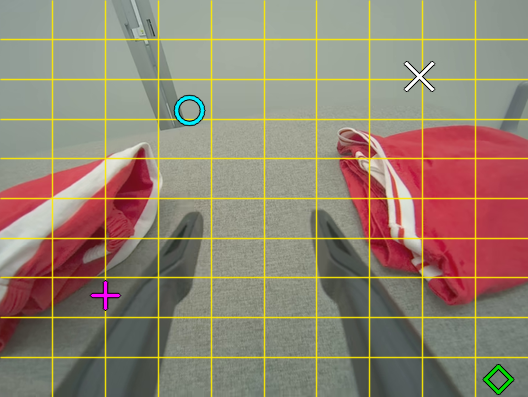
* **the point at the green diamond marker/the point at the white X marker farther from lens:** point at the white X marker
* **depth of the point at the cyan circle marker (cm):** 73.0
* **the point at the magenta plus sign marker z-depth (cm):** 18.7
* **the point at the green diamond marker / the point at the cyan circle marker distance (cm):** 75.2
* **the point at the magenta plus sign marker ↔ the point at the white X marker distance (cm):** 85.2
